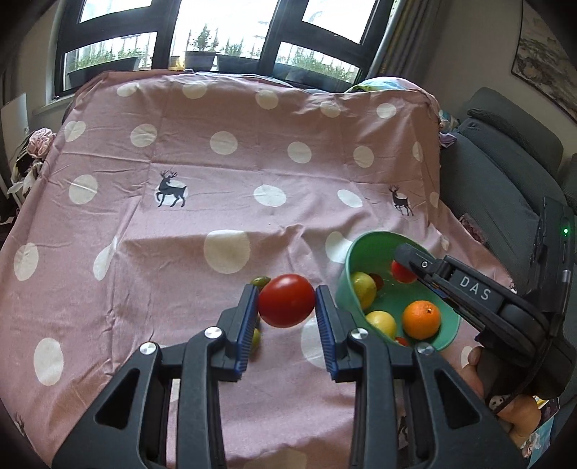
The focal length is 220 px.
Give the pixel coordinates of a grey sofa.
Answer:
(505, 173)

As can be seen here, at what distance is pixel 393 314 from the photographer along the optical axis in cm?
31.0

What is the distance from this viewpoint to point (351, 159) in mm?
600

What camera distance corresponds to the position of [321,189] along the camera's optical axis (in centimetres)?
50.6

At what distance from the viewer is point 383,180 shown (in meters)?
0.602

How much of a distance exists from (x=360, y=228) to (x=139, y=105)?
0.608 m

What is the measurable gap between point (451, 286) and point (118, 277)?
1.050ft

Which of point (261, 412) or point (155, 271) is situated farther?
point (155, 271)

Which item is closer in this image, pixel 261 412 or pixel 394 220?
pixel 261 412

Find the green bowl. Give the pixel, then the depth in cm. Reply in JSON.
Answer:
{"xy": [348, 278], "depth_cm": 24.5}

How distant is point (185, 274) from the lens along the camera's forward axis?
0.268 meters

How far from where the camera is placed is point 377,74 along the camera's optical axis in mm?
950

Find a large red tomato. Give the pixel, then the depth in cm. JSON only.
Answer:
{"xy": [286, 300], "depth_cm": 10.8}

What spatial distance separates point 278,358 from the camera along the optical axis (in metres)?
0.227

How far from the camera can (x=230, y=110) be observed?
0.487m

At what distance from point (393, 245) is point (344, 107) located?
0.498 m

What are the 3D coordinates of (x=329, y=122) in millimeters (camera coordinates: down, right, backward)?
(-337, 120, -586)

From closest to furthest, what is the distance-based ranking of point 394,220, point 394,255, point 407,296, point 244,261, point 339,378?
point 339,378 → point 394,255 → point 244,261 → point 407,296 → point 394,220

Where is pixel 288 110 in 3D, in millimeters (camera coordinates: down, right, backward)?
(-355, -2, -555)

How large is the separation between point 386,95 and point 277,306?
0.772 meters
